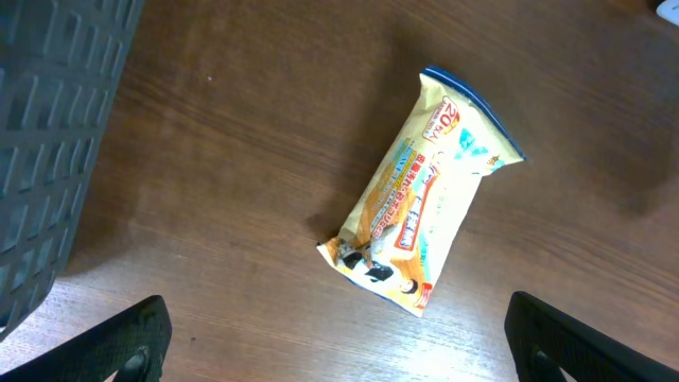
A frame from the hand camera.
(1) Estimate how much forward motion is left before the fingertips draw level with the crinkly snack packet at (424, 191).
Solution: 8.6 in.
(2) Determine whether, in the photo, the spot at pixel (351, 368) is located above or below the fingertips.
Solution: Below.
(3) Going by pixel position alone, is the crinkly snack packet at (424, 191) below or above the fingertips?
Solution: Above.
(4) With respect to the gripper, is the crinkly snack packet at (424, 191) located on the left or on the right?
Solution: Right.
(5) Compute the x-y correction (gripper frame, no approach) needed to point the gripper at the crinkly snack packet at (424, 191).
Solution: Right by 3.1 in, down by 2.7 in.
